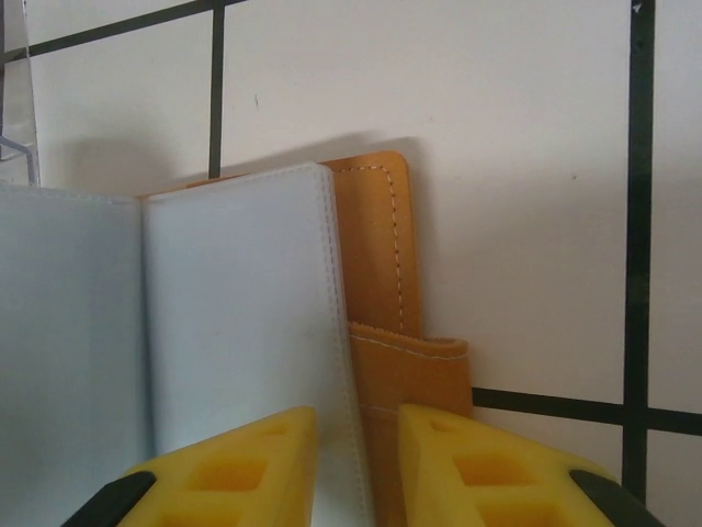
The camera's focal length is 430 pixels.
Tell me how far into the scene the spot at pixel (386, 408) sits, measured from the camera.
That's 0.089m.

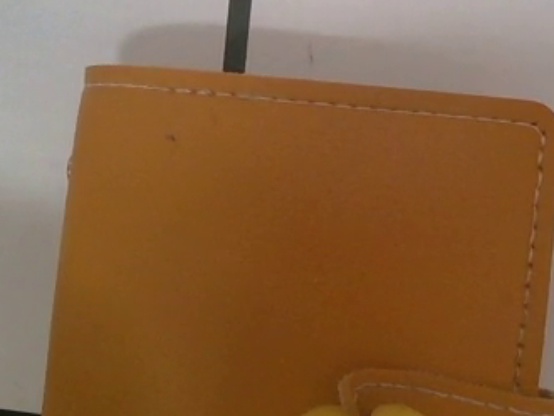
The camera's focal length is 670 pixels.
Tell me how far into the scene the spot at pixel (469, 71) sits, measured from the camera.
That's 0.109m.

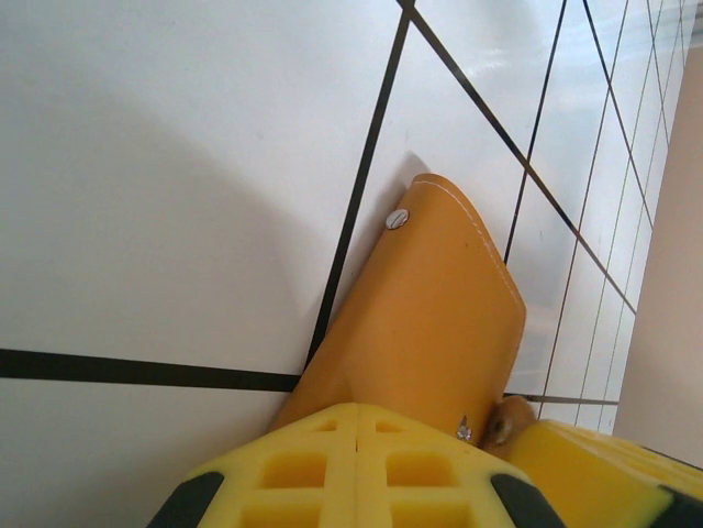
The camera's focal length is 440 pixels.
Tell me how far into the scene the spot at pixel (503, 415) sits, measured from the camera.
That's 0.138m.

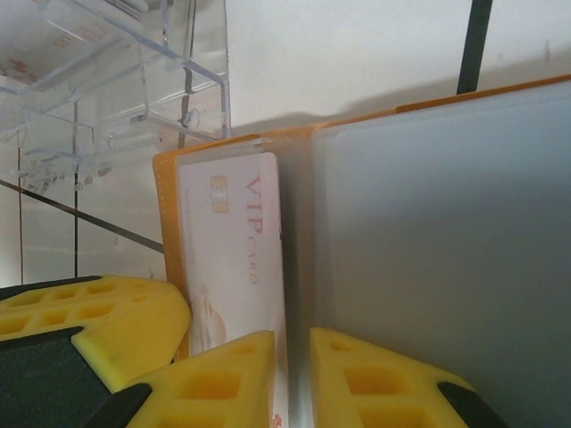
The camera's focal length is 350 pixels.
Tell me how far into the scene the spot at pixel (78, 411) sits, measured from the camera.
That's 0.099m.

